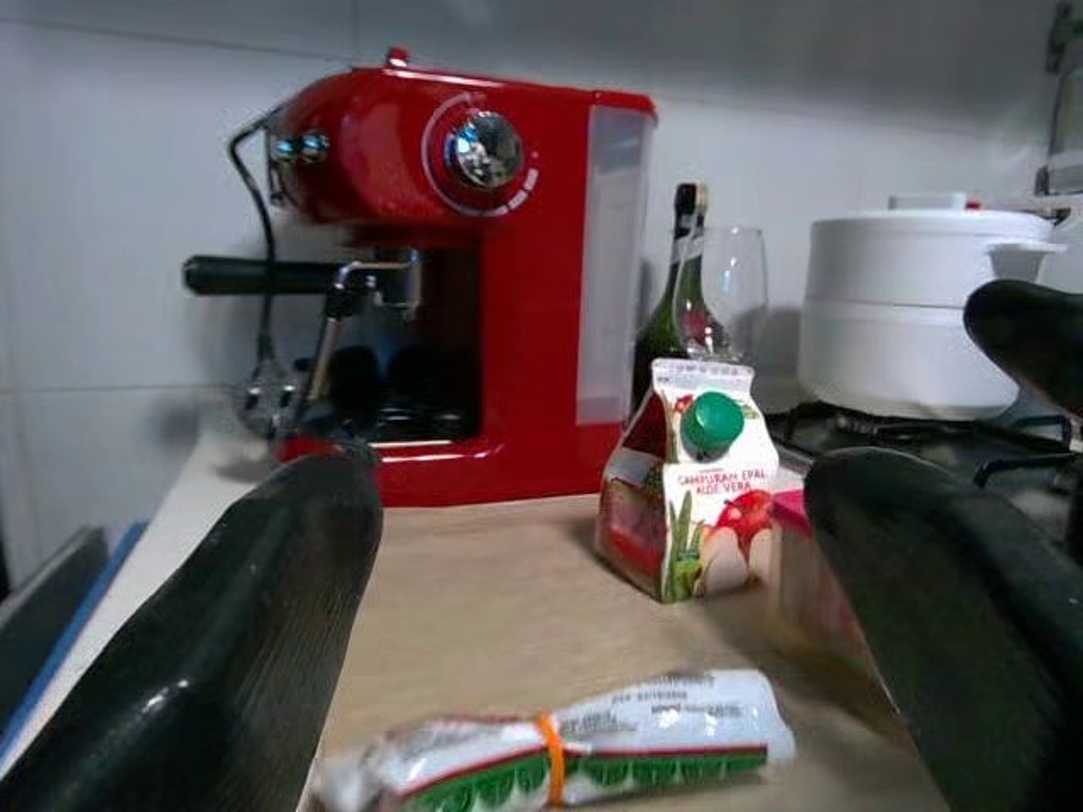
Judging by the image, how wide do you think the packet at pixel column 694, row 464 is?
The packet at pixel column 694, row 464: about 3.5in.
